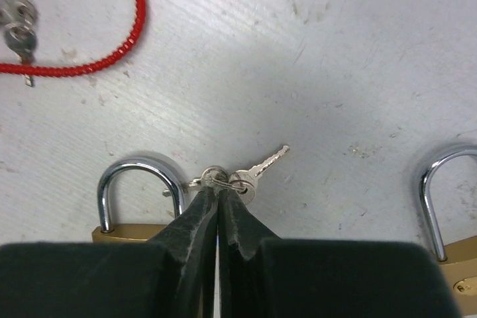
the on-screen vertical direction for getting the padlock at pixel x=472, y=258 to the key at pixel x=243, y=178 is up
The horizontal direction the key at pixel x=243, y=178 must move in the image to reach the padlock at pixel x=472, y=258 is right.
